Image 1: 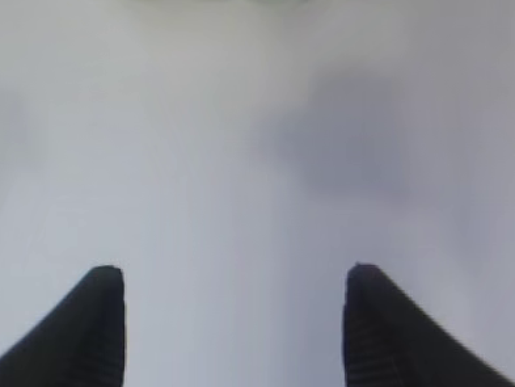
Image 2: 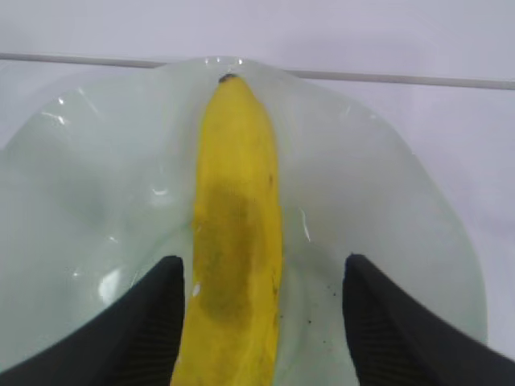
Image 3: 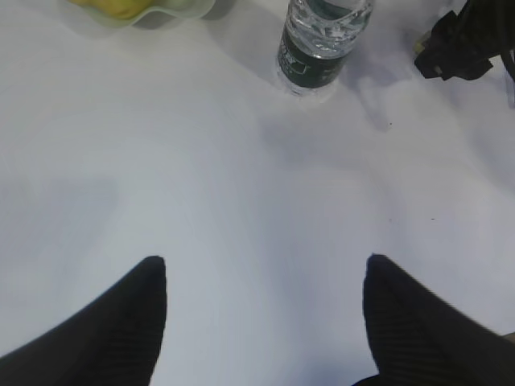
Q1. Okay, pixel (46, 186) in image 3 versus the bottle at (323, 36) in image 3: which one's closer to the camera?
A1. The bottle at (323, 36) in image 3.

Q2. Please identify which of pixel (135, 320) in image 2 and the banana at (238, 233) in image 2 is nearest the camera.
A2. Pixel (135, 320) in image 2.

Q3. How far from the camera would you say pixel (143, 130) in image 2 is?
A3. Approximately 0.178 metres.

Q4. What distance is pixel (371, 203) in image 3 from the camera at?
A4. Approximately 0.375 metres.

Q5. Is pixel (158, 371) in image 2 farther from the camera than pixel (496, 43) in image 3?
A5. No.

